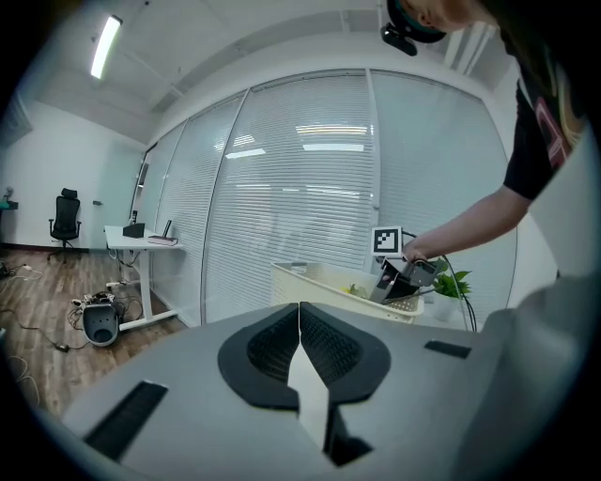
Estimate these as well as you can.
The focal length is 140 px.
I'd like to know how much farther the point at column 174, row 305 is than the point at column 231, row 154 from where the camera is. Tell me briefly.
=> By about 18.3 cm.
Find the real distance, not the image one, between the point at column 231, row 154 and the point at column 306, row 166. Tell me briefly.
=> Just about 63.9 cm.
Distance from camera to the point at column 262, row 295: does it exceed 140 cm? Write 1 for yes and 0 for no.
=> 0
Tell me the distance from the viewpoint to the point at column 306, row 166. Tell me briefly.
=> Depth: 74.7 cm.
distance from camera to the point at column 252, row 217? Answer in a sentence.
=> It's about 83.7 cm away.
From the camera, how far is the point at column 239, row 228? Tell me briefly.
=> Roughly 86.2 cm.
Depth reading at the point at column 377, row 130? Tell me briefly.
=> Estimated at 63.2 cm.
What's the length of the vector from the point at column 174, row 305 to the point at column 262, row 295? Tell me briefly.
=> Straight line: 121.0 cm.
